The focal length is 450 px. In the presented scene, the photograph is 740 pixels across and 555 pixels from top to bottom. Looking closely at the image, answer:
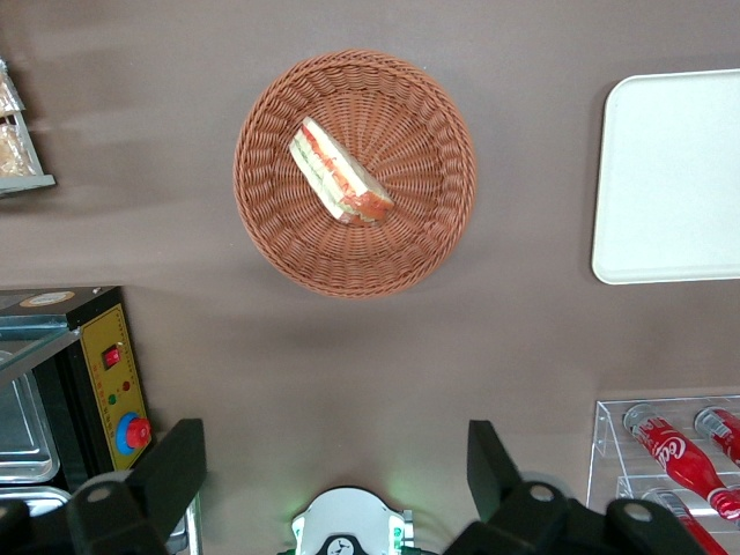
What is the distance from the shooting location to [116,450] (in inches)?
24.09

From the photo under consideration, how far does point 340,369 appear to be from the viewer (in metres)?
0.677

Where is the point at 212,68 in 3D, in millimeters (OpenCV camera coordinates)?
(-202, -269, 559)

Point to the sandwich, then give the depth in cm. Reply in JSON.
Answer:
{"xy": [339, 175], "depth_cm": 48.3}

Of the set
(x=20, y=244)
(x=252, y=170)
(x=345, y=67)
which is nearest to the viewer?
(x=345, y=67)

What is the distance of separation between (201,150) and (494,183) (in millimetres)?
388

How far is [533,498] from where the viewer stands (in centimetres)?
10.2

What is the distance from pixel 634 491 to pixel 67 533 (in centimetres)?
84.4

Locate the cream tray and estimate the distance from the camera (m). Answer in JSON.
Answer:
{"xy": [671, 175], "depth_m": 0.580}

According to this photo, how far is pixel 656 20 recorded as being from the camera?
0.532 meters

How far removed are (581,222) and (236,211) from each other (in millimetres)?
467

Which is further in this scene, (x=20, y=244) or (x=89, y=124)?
(x=20, y=244)

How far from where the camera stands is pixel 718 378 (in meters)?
0.665

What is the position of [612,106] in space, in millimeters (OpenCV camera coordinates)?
(299, -221, 557)

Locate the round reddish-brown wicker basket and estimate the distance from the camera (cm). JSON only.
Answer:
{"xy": [428, 231], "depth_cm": 58.7}

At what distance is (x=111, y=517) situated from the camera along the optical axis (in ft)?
0.317

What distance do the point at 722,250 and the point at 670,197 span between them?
11.0 centimetres

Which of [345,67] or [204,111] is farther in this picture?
[204,111]

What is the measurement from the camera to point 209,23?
1.787 ft

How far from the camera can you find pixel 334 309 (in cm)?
64.9
